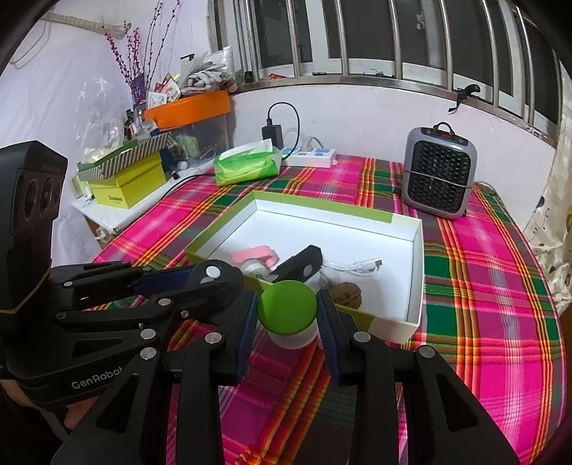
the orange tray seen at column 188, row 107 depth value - 47.0 centimetres
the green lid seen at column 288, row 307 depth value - 11.3 centimetres
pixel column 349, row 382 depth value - 6.5 centimetres
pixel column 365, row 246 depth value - 25.4 centimetres
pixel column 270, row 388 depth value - 14.3 centimetres
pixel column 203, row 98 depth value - 48.1 centimetres
